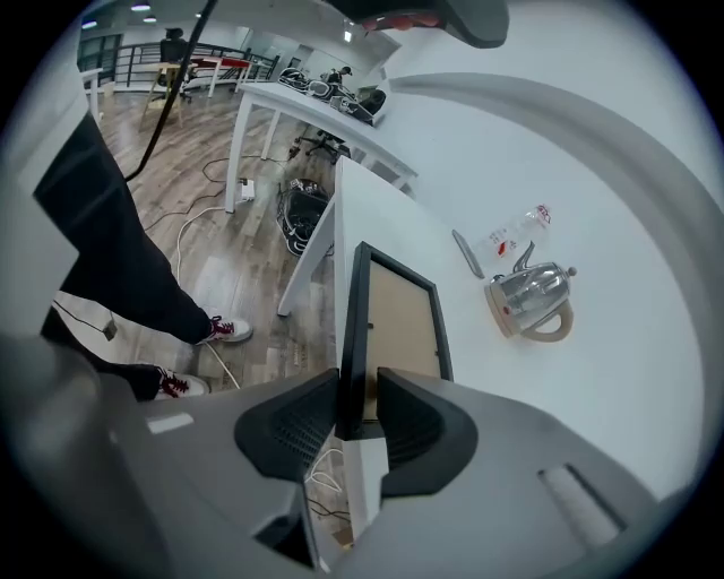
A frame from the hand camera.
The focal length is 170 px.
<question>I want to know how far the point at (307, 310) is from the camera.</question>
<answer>The depth is 886 mm.</answer>
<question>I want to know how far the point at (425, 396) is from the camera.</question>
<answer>The depth is 65 mm.</answer>
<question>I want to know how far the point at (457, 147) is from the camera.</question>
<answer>The depth is 688 mm.</answer>
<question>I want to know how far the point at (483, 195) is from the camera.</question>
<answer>The depth is 557 mm.</answer>
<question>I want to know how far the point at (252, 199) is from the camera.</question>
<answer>The depth is 1056 mm.</answer>
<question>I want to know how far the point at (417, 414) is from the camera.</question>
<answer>The depth is 64 mm.</answer>
